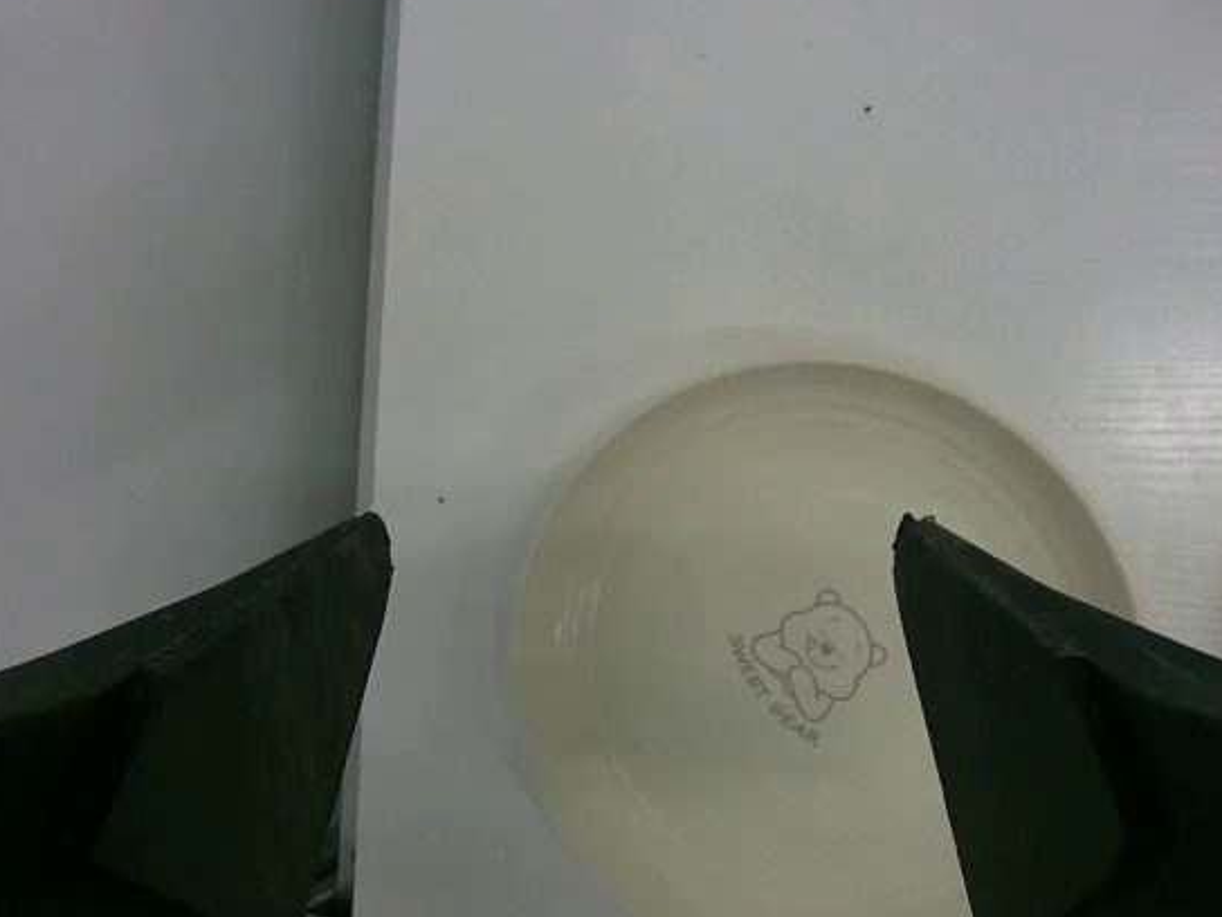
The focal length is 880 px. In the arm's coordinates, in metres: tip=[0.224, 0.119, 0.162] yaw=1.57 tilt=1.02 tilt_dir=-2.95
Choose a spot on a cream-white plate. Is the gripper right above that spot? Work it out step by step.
Cream-white plate: pixel (726, 745)
Going straight down, the gripper lands at: (794, 537)
Offset right in the picture ≈ -0.024 m
Offset up in the picture ≈ -0.069 m
Picture right, in the arm's axes = (cos(yaw), sin(yaw)) = (cos(1.57), sin(1.57)) = (0.001, 1.000)
Picture up, in the arm's axes = (-sin(yaw), cos(yaw)) = (-1.000, 0.001)
Move = offset right × picture right + offset up × picture up = -0.024 × (0.001, 1.000) + (-0.069) × (-1.000, 0.001) = (0.069, -0.024) m
Target = tip + move = (0.224, 0.119) + (0.069, -0.024) = (0.293, 0.095) m
Distance to move = √(0.069² + (-0.024)²) = 0.073 m
Lined up (within 0.02 m)? 0.073 ≥ 0.02, so no
